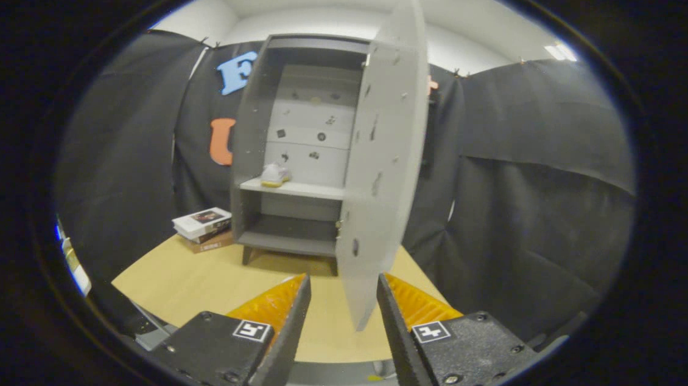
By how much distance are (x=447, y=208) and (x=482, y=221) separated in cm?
24.7

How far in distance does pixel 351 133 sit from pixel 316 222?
1.514 ft

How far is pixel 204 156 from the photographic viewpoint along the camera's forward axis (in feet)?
2.979

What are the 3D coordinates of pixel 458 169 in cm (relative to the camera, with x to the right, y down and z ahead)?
(69.3, -17.1, 106.3)

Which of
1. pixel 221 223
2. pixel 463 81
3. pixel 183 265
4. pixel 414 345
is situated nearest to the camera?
pixel 414 345

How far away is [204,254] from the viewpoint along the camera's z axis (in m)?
0.623

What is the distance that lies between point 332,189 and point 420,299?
59.5cm

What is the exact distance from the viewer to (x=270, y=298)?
101 millimetres

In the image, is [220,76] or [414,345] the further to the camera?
[220,76]

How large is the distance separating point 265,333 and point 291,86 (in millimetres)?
945

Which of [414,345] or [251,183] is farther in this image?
[251,183]

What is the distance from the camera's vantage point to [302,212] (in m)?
0.872

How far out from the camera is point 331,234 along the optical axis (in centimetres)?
73.7

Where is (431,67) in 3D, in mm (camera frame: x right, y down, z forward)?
(544, -912, 915)

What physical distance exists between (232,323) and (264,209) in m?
0.844

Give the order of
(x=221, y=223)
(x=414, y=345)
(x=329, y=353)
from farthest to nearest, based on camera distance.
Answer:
(x=221, y=223) → (x=329, y=353) → (x=414, y=345)

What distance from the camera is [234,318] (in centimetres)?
6.5

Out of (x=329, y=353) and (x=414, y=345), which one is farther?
(x=329, y=353)

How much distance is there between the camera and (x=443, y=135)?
100.8 centimetres

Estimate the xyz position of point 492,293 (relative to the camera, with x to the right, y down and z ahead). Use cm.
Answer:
(83.1, 62.3, 73.3)

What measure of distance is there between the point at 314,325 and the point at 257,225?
1.577 ft

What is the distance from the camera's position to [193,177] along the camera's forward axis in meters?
0.920

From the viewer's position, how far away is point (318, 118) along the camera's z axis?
791 millimetres
